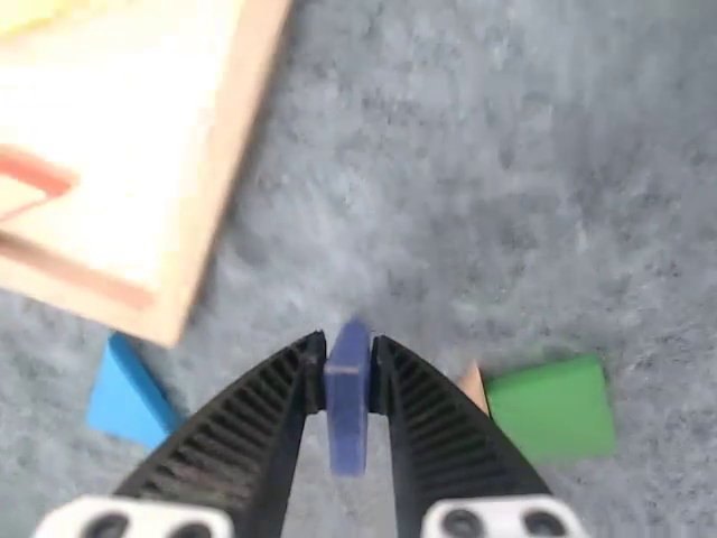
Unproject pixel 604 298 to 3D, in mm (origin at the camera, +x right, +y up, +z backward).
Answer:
(76, -11, -156)

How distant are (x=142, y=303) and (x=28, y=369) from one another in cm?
5.4

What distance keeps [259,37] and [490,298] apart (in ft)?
0.32

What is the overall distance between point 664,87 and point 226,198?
0.389 feet

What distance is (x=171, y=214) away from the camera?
0.475 feet

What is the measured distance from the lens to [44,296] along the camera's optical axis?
0.15 meters

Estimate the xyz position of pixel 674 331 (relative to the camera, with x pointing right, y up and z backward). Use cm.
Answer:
(10.1, -2.1, -16.0)

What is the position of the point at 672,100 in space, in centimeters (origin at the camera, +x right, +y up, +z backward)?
(8.2, 4.2, -13.1)

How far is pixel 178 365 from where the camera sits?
6.67 inches

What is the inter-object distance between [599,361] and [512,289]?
40mm

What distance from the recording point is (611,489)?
189 millimetres

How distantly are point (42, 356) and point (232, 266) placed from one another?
74 mm

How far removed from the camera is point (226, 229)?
0.488 feet

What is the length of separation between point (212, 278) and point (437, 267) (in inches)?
2.70

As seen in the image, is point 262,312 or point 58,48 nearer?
point 58,48

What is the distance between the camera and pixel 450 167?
5.51 inches

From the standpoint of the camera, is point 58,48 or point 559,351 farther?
point 559,351

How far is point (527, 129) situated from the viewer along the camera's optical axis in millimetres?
135

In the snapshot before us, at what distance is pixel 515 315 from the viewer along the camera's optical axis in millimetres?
159

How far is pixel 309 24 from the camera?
12.6 cm
